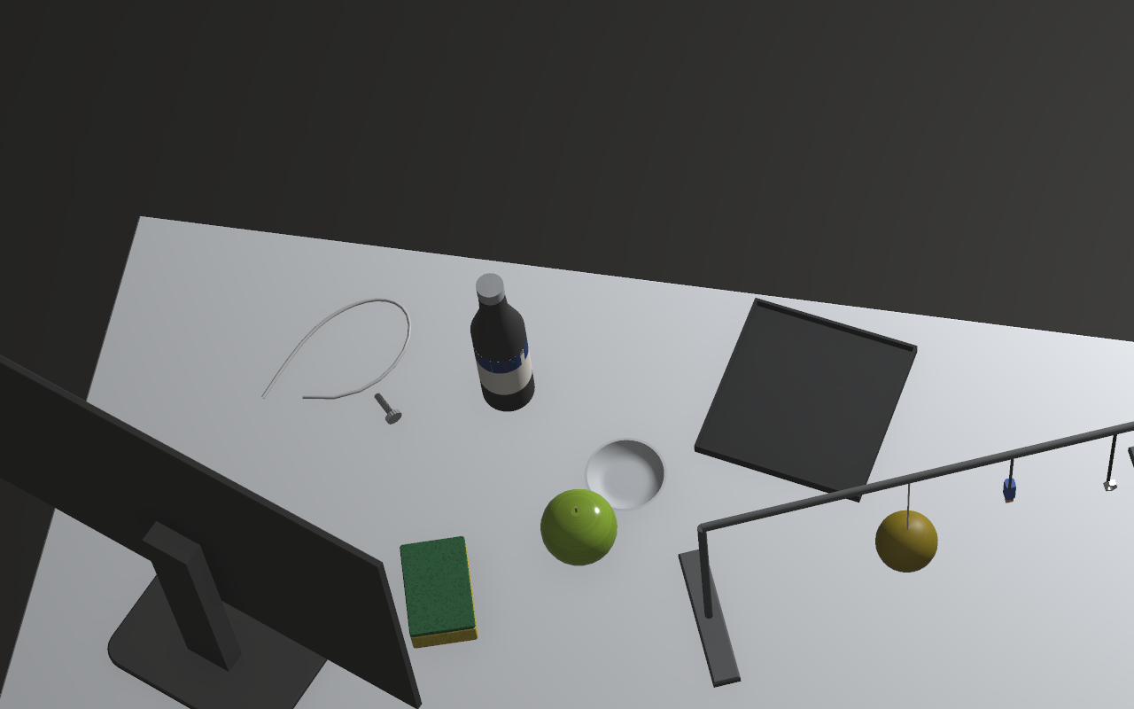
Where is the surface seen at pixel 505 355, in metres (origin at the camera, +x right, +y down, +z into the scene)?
(-0.067, 0.001, 3.634)

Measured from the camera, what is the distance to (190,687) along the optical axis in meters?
3.596

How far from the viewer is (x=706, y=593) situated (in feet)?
11.592

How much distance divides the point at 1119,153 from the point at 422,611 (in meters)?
1.740

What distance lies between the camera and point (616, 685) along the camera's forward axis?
11.719ft

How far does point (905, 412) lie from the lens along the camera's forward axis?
370.8cm

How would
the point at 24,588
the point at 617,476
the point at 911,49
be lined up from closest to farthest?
the point at 617,476
the point at 24,588
the point at 911,49

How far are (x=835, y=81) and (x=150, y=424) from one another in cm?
160.0

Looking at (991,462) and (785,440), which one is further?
(785,440)

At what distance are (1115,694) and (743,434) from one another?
50.4cm

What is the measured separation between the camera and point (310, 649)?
3460mm

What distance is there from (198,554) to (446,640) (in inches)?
13.58

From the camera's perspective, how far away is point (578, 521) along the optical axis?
11.765ft

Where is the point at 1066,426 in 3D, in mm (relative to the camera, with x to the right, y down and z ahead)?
(553, 80, 3685)

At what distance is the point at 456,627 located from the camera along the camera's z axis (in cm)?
357.9

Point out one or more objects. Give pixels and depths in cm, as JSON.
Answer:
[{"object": "bolt", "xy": [391, 413], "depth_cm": 373.3}, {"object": "ball", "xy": [906, 542], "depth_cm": 351.5}]

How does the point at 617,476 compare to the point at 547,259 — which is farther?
the point at 547,259

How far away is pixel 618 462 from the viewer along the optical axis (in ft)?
12.135
